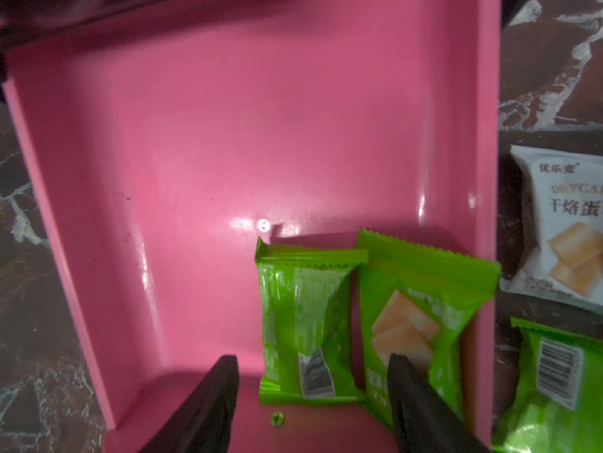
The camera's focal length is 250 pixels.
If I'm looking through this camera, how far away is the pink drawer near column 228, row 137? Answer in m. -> The camera is 0.118 m from the pink drawer near column 228, row 137.
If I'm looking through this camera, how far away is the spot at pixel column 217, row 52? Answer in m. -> The camera is 0.111 m from the spot at pixel column 217, row 52.
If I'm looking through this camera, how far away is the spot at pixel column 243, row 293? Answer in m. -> The camera is 0.133 m from the spot at pixel column 243, row 293.
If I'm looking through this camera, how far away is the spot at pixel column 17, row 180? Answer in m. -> The camera is 0.252 m from the spot at pixel column 17, row 180.
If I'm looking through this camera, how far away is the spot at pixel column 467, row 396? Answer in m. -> The camera is 0.090 m from the spot at pixel column 467, row 396.
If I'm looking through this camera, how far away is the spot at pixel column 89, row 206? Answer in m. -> The camera is 0.125 m from the spot at pixel column 89, row 206.
